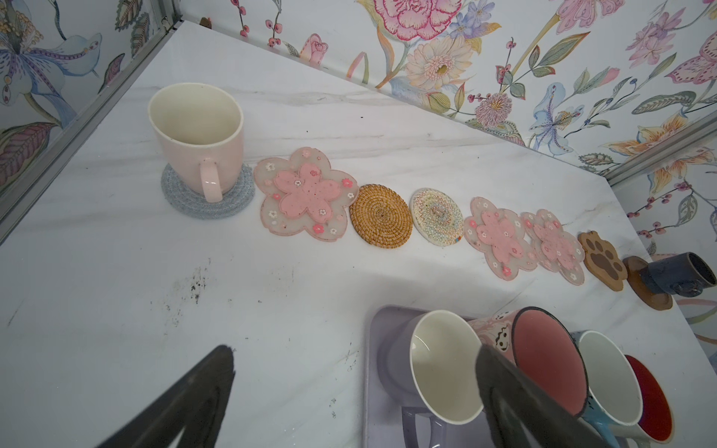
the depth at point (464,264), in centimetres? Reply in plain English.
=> In this image, the depth of point (464,264) is roughly 41.0 cm.
